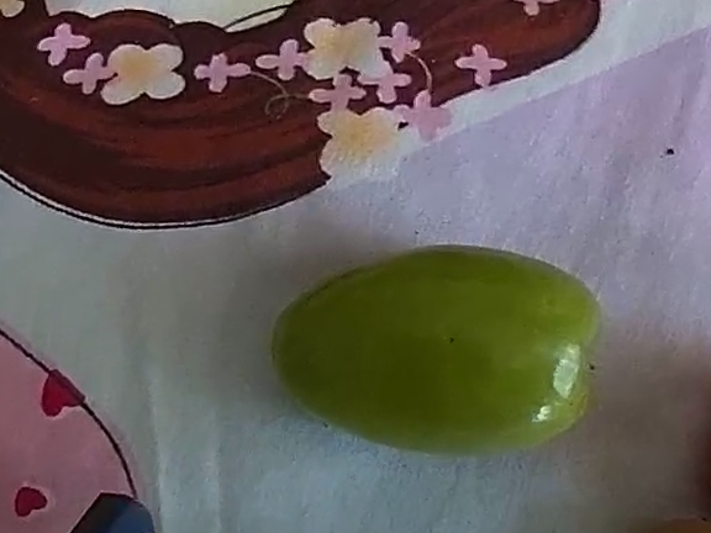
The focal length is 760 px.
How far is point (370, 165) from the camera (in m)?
0.147
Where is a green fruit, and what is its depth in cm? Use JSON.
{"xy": [443, 348], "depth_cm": 11.7}
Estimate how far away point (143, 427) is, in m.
0.127
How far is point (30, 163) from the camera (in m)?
0.132
